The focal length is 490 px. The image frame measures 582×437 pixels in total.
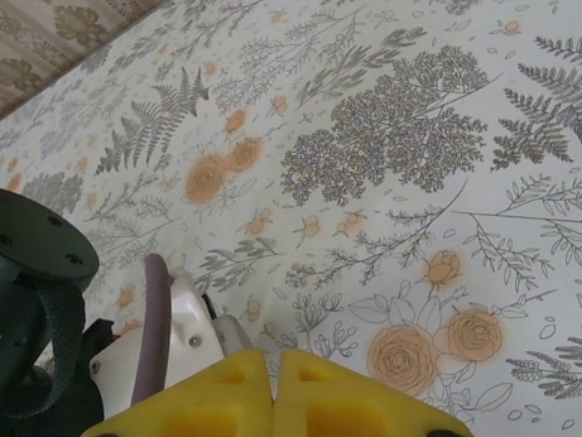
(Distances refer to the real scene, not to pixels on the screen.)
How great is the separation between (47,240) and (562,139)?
0.860ft

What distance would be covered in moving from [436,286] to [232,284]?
0.145 metres

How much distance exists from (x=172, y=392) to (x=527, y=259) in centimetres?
23.3

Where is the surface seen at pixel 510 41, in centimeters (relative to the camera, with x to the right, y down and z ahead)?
(13.8, -11.2, 31.0)

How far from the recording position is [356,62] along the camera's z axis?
37.1 cm

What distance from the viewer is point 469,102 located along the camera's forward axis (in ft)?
1.017

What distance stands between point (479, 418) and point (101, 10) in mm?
611

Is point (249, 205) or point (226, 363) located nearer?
point (226, 363)

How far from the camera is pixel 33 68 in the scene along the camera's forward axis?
26.56 inches

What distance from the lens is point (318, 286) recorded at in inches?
12.65

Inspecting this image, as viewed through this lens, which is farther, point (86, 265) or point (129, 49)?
point (129, 49)

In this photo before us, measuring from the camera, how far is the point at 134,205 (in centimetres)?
45.3

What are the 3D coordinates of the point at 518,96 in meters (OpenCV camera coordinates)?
(0.135, -0.073, 0.295)

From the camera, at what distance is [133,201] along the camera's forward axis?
456mm

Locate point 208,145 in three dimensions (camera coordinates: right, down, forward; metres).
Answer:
(-0.072, -0.064, 0.427)

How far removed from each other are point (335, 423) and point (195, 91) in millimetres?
432

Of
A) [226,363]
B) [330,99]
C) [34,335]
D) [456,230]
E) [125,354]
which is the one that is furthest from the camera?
[330,99]

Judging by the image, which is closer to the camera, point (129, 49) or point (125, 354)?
point (125, 354)

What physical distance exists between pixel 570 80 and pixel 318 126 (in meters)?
0.163

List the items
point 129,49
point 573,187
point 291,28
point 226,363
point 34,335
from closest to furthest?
point 226,363
point 34,335
point 573,187
point 291,28
point 129,49

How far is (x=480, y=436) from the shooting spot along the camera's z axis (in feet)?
0.808

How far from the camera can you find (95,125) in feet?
1.788

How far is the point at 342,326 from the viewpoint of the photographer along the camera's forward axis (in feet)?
0.994
